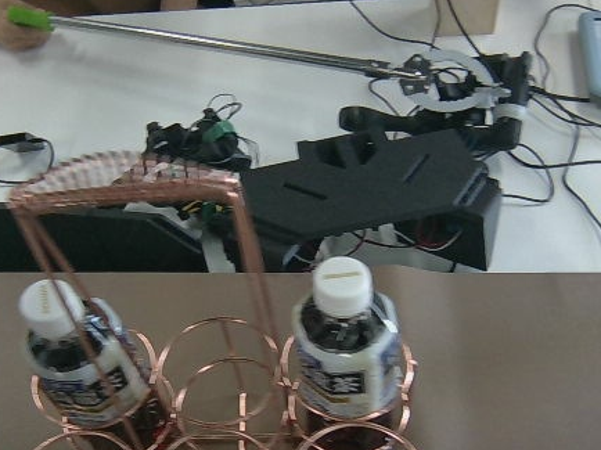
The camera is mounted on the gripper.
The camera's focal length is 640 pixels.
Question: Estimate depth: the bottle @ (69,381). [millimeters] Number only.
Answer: 372

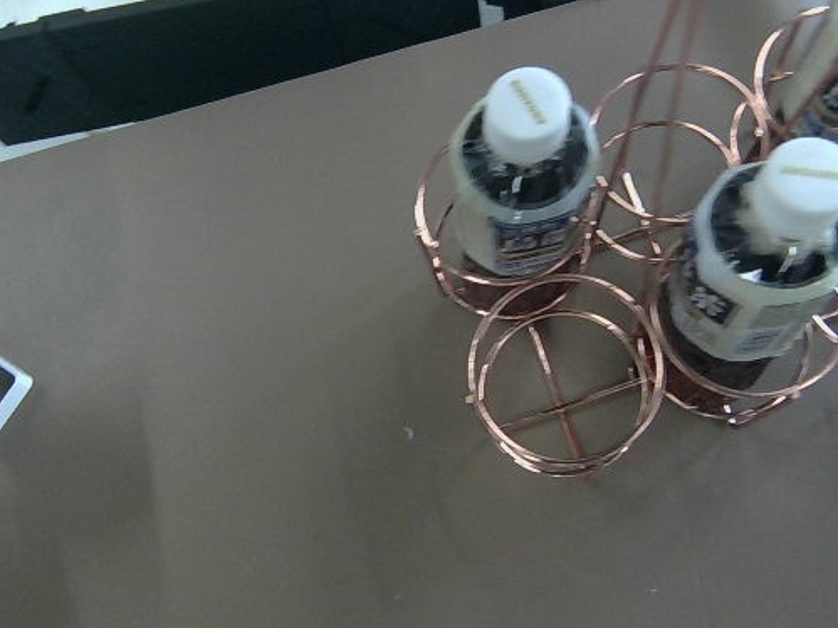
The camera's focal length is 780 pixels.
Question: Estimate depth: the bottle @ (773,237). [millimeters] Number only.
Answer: 280

